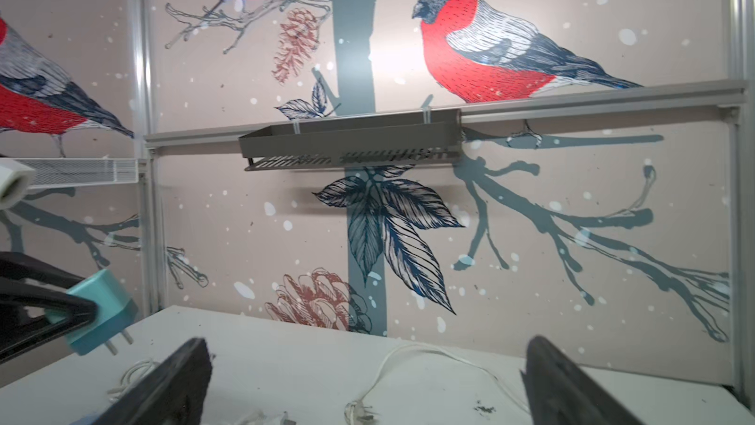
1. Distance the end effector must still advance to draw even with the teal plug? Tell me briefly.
I'd say 12.2 cm.
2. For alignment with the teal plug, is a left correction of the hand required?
Yep.
